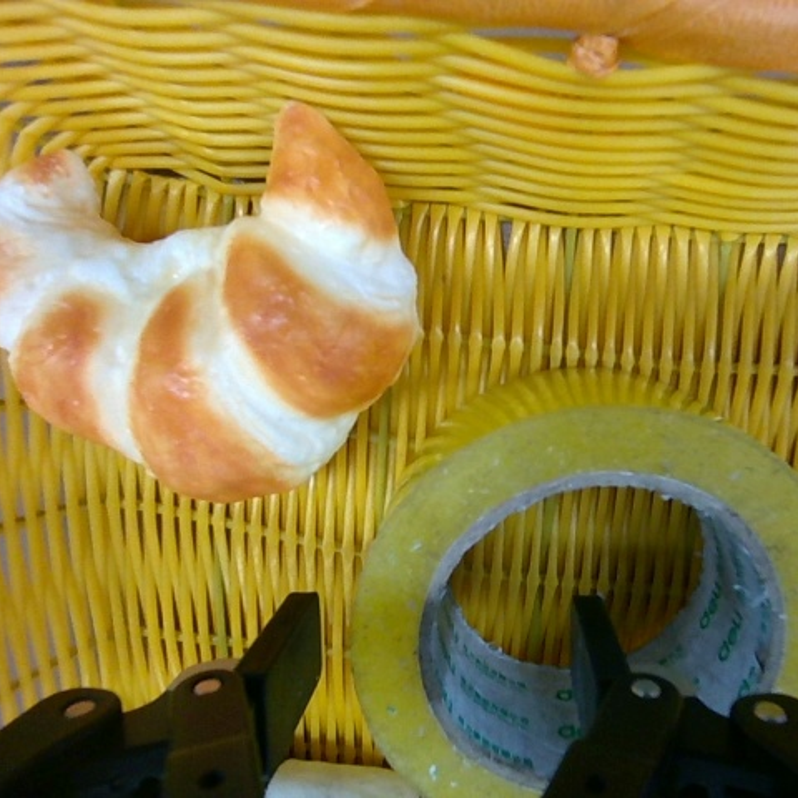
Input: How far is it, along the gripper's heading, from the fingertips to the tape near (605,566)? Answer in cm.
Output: 3 centimetres
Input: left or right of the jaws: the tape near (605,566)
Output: Right
